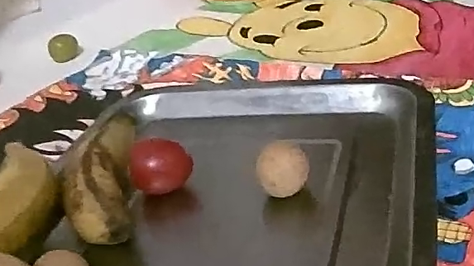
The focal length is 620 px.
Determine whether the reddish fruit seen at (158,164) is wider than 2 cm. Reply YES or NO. YES
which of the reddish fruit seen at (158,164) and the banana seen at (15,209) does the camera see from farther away reddish fruit
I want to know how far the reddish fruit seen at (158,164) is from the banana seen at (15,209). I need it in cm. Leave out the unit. 7.8
